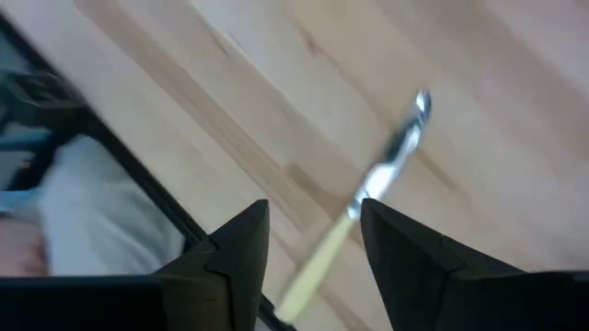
Q: Which of the two, point <410, 85> or point <389, 256>, is further from the camera?
A. point <410, 85>
B. point <389, 256>
A: A
Q: At what distance from the camera does point <16, 156> appear?
A. 0.472 m
B. 0.221 m
C. 0.323 m
A: C
Q: Find the real distance, not the image one, between point <389, 256> and point <378, 312>.
A. 0.469 m
B. 0.730 m
C. 0.194 m
D. 0.302 m
A: C
Q: What's the camera's distance to point <378, 312>?
A. 0.245 m
B. 0.761 m
C. 0.432 m
A: A
Q: In this image, is point <379, 147> over 0.4 m away from the camera?
A. No
B. Yes
A: A
Q: Camera distance of point <268, 97>?
A. 0.245 m
B. 0.531 m
A: A
